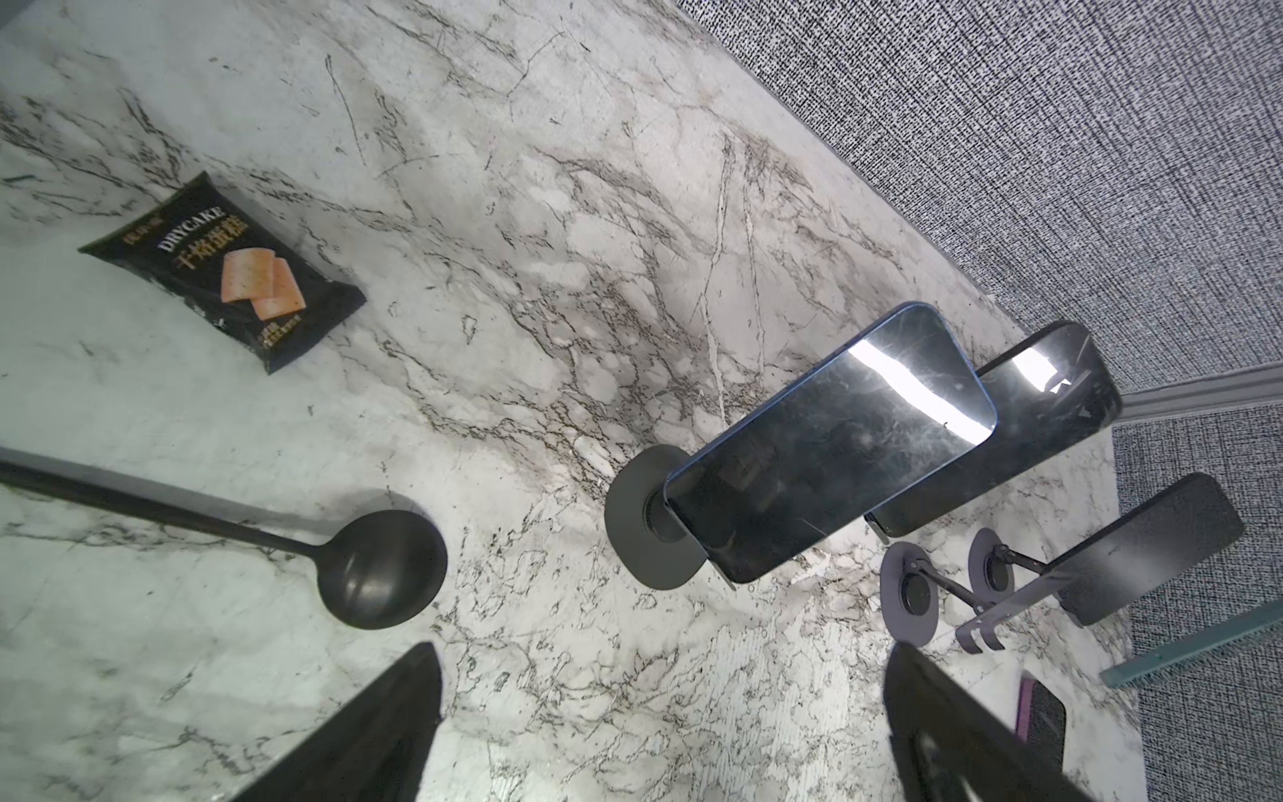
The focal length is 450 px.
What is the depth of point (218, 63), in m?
0.213
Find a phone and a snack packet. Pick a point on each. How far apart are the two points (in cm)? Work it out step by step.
Phone: at (889, 410), depth ~ 19.5 cm
Snack packet: at (194, 246), depth ~ 18.3 cm
Difference in the image plane ~ 29.7 cm
Depth difference = 19.5 - 18.3 = 1.2 cm
Distance = sqrt(difference in the image plane**2 + depth difference**2) = sqrt(29.7**2 + 1.2**2) = 29.7 cm
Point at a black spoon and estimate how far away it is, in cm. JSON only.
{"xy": [381, 563], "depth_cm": 19.5}
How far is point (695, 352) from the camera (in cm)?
32.4
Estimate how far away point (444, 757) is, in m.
0.209
